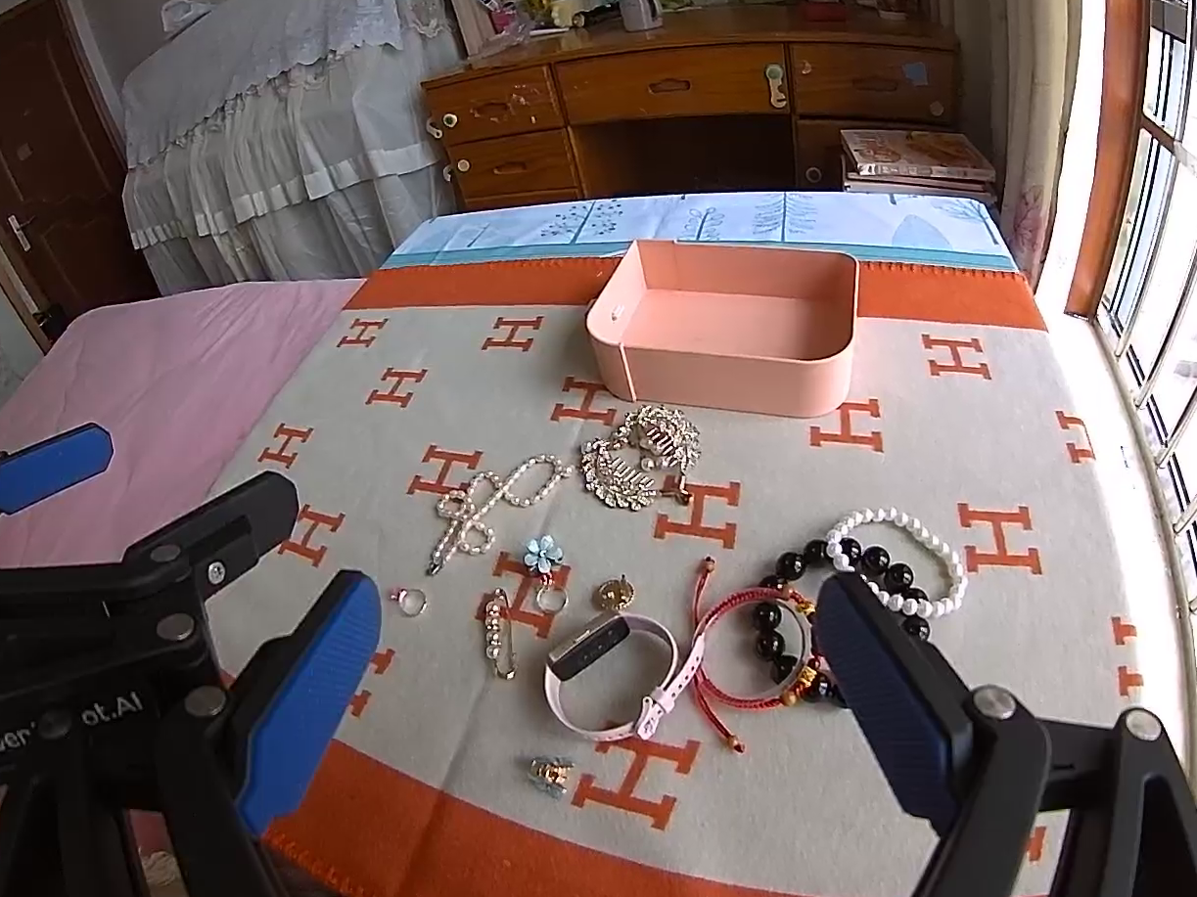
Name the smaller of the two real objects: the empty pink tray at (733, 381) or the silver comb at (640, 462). the silver comb
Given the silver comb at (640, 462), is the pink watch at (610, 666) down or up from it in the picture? down
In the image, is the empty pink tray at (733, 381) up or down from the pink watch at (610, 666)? up
